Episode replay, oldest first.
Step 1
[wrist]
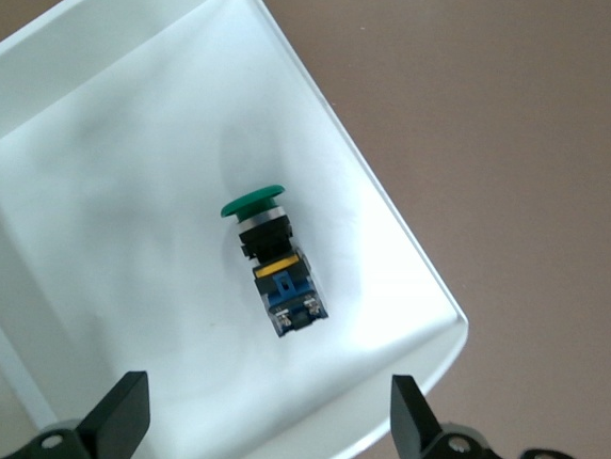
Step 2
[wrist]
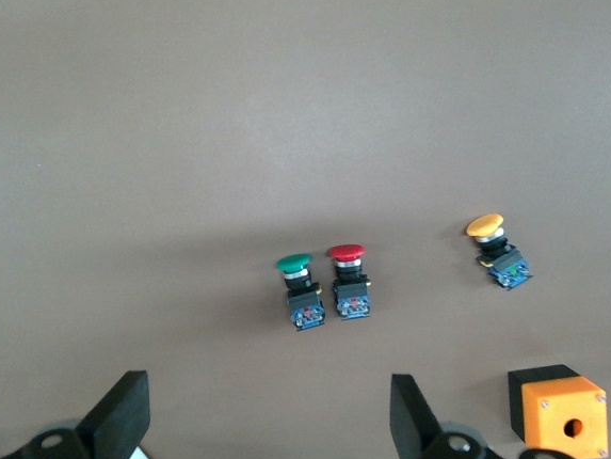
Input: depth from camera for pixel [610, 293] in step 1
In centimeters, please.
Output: 32.0 cm
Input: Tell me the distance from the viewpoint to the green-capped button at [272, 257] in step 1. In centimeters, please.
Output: 22.5 cm
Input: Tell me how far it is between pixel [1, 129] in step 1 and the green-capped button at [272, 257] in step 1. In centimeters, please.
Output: 18.9 cm
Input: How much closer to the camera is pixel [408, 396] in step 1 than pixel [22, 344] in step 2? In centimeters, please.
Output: 34.0 cm
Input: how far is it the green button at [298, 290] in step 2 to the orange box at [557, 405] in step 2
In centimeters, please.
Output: 30.0 cm
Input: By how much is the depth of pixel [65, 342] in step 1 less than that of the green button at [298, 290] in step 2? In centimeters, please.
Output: 19.1 cm
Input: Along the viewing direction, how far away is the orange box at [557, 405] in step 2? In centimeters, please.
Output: 43.5 cm
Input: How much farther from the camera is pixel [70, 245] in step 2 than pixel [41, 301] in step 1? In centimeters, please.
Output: 19.5 cm
